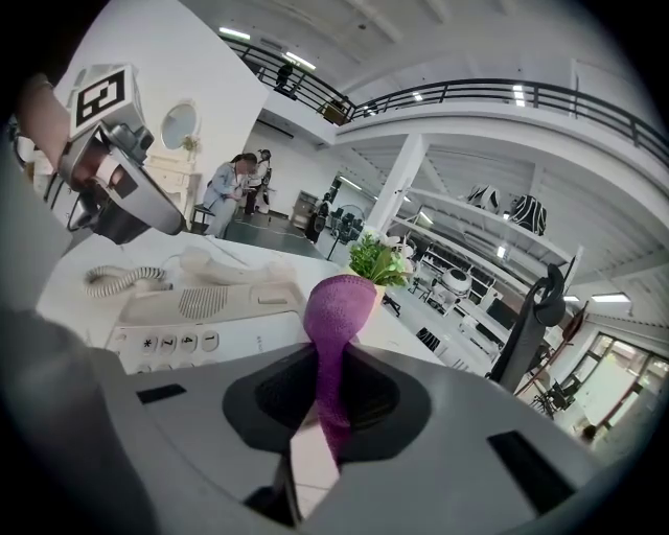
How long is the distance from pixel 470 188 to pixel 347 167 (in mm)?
3865

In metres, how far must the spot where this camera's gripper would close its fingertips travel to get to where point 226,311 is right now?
0.10

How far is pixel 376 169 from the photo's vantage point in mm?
4148

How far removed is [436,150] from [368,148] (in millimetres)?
1695

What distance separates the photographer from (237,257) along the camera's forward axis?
330 mm

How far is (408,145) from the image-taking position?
1648 mm

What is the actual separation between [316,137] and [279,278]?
4.35 m

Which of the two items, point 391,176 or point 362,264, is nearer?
point 362,264

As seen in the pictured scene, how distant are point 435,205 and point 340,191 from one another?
4.13m

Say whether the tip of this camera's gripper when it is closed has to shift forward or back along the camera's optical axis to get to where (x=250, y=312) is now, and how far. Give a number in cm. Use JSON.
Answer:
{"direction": "forward", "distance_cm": 3.4}

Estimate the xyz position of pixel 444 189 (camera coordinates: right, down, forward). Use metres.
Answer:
(2.501, -1.703, 2.915)

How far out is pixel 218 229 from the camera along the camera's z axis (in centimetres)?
130.7

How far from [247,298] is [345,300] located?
0.377 feet

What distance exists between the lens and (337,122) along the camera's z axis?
124.50 inches

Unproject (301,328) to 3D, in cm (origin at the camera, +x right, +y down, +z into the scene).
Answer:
(-3.0, 6.0, 14.1)

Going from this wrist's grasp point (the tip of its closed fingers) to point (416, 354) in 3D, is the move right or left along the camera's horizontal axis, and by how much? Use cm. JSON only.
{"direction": "right", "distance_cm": 18.1}

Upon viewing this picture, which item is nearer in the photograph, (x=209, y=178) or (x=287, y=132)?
(x=209, y=178)

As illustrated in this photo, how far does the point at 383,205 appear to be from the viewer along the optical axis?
190.5 centimetres

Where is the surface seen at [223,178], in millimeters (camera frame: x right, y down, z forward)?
(-1190, -940, 1365)

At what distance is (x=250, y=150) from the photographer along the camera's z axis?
11.319ft

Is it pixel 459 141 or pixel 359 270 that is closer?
pixel 359 270

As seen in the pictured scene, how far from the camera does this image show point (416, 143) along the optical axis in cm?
155.7

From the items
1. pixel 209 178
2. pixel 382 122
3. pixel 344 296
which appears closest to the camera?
pixel 344 296

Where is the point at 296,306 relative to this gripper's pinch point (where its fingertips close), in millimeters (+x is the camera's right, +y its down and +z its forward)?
(-34, -8, 60)

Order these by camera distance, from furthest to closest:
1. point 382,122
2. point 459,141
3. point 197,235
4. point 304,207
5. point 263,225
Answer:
point 304,207
point 263,225
point 382,122
point 459,141
point 197,235

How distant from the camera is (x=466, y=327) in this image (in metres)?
1.56

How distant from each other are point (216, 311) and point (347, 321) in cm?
12.5
